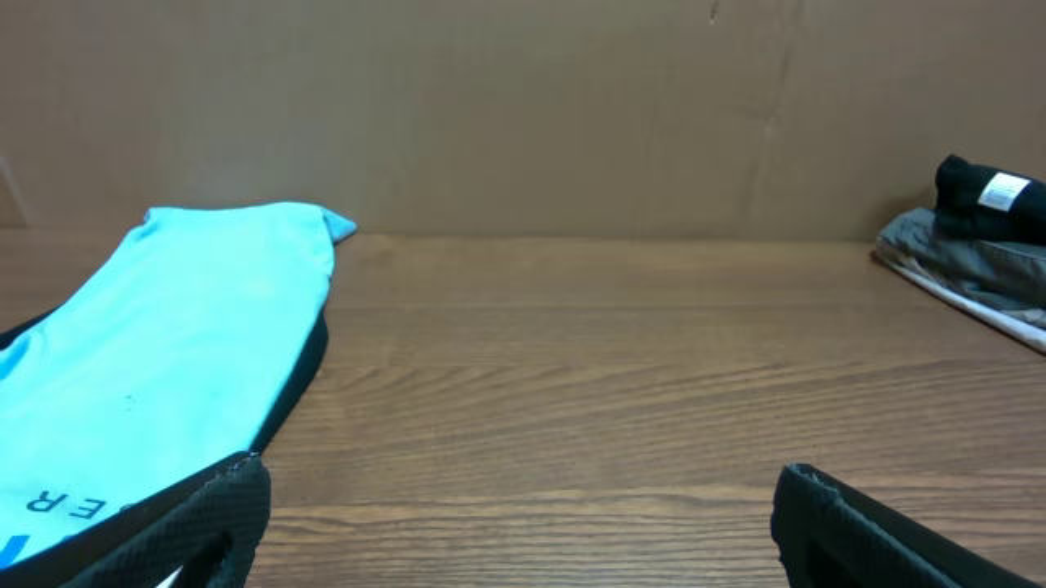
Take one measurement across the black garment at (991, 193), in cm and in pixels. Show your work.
Real span ≈ 7.1 cm
Opposite edges: (988, 238), (994, 168)
Apparent span = √((994 − 988)² + (238 − 168)²) = 70 px
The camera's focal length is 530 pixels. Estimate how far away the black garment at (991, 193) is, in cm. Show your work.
Distance = focal length × real span / apparent span = 530 × 7.1 / 70 = 53.8 cm
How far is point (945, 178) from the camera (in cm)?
57.8
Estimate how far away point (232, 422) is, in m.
0.319
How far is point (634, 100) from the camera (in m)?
0.577
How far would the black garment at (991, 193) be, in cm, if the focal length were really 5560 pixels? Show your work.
Distance = focal length × real span / apparent span = 5560 × 7.1 / 70 = 563.9 cm
